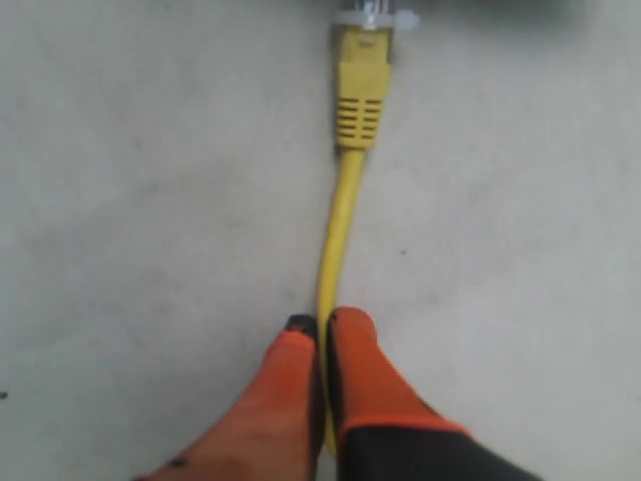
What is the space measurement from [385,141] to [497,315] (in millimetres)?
65

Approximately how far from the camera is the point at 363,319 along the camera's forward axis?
0.128 meters

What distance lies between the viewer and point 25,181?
111 millimetres

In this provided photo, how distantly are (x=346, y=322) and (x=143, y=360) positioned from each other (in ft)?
0.177

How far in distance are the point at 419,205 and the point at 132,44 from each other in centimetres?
8.2

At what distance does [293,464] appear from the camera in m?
0.062

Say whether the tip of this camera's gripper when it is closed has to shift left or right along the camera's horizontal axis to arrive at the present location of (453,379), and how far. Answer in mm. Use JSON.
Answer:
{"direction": "right", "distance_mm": 40}

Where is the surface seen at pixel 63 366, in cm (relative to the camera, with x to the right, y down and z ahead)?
(-6.2, 3.6, 12.1)

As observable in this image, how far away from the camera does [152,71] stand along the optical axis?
112 mm

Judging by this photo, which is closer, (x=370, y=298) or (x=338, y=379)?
(x=338, y=379)

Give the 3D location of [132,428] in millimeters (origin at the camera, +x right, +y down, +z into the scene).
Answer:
(-48, 54, 129)

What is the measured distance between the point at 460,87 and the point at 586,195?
0.178 ft

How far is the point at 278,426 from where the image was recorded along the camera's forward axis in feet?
0.235

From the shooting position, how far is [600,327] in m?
0.163

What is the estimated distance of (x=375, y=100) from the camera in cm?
11.5

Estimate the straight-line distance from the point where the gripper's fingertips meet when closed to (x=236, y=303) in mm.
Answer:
28

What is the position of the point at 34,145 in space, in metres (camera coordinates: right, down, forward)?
(-0.063, -0.016, 0.110)

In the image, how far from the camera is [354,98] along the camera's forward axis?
0.114m

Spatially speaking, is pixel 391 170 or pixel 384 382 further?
pixel 391 170

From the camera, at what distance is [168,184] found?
0.389 feet

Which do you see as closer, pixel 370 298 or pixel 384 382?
pixel 384 382

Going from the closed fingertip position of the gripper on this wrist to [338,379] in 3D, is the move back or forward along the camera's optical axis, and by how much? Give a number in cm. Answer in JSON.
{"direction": "back", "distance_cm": 3.0}

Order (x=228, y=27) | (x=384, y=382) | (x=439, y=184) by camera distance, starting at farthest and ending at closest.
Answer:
1. (x=439, y=184)
2. (x=228, y=27)
3. (x=384, y=382)

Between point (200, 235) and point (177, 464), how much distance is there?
2.69 inches

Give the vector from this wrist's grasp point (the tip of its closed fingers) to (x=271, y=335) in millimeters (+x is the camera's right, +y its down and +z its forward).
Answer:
(-14, -2, 14)

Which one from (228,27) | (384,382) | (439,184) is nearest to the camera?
(384,382)

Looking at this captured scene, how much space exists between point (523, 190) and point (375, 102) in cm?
5.8
